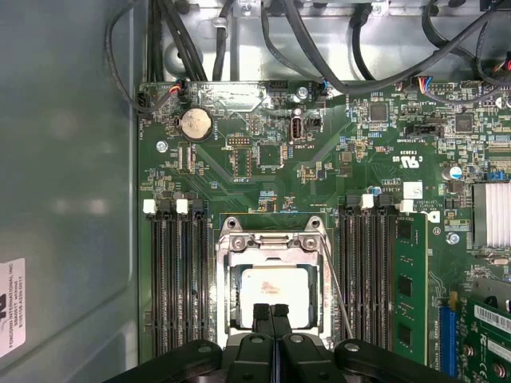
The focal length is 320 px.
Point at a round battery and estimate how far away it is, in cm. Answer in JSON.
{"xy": [193, 123], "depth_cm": 20.8}
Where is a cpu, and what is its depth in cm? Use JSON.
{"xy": [275, 290], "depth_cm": 20.3}
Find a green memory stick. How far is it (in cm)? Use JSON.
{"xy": [411, 279], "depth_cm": 18.8}
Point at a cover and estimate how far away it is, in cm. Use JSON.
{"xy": [271, 246], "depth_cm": 20.5}
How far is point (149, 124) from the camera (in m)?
0.213
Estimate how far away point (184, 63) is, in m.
0.225
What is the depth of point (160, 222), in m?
0.206
